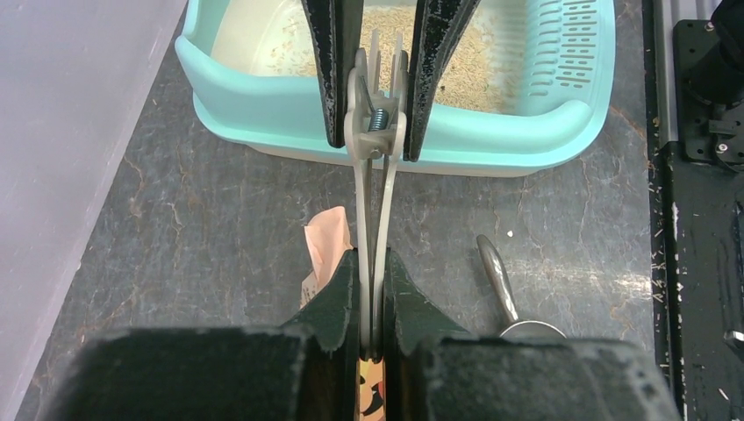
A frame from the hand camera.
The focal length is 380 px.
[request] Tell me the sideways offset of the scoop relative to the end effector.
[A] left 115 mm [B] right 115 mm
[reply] B
